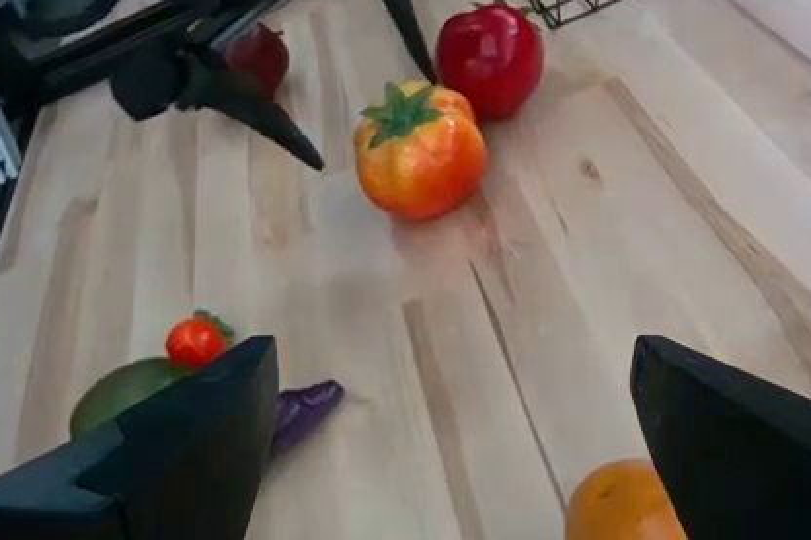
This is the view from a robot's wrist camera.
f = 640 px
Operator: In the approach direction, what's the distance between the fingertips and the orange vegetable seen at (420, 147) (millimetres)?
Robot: Something like 246 mm.
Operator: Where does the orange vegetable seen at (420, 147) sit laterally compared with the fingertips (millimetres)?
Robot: It comes to 7 mm to the left.
